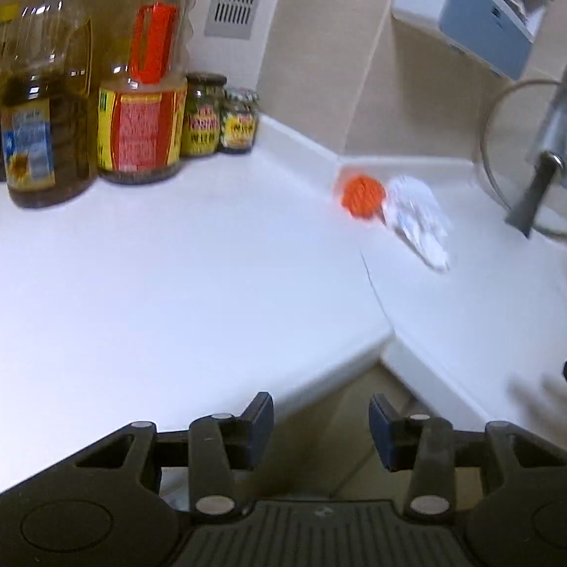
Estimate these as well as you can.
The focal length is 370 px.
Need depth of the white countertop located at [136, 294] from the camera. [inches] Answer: Approx. 10.5 in.
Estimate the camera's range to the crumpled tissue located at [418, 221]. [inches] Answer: Approx. 16.6 in.
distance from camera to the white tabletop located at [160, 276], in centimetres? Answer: Approx. 29.1 cm.
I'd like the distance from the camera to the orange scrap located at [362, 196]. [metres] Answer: Approx. 0.444 m.
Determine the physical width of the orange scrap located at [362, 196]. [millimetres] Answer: Approx. 56 mm.
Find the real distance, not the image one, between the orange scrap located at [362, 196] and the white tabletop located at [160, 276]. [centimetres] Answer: Approx. 26.7 cm.
